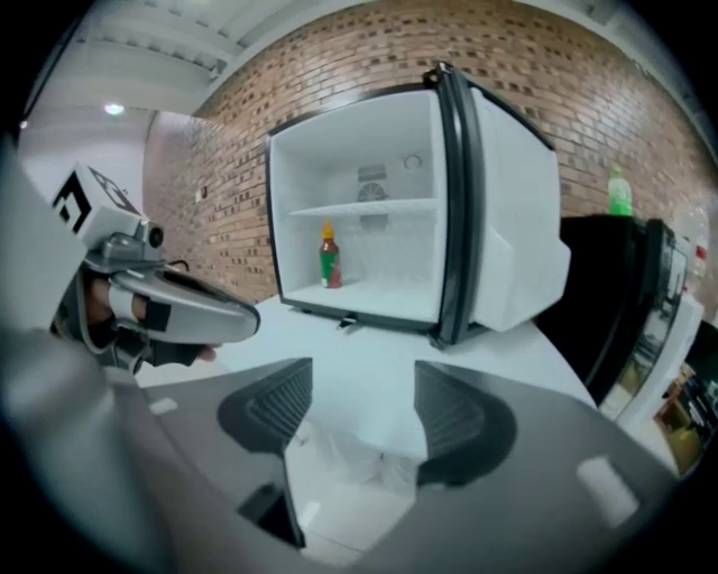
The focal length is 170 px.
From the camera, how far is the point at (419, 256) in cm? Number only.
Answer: 47.3
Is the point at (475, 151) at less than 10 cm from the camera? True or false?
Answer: False
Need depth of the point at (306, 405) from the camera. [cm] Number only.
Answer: 9.1
